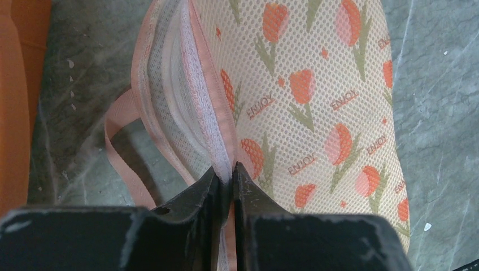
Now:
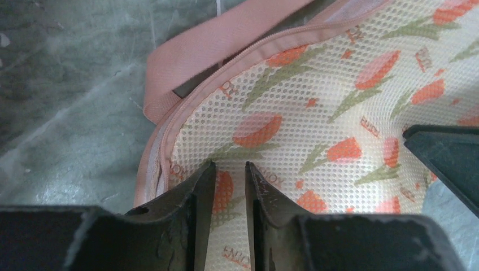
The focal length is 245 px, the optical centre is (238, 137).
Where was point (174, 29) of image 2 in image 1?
hidden
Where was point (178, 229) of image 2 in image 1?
on the gripper
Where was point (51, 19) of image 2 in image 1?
[94, 42]
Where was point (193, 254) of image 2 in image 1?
on the gripper
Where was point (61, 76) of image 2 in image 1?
[107, 79]
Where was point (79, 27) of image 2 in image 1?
[112, 43]
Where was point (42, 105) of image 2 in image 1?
[100, 101]
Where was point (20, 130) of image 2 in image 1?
[90, 122]
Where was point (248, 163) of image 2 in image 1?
moved
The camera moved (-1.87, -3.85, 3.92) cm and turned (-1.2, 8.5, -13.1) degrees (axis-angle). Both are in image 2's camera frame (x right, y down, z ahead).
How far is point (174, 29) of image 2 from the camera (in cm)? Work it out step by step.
Match in image 1: hidden, so can't triangulate
Depth by eye ≈ 12.9 cm
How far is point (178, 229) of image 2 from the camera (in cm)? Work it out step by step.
Match in image 1: it moves with the camera, so can't triangulate
Depth by eye ≈ 6.7 cm
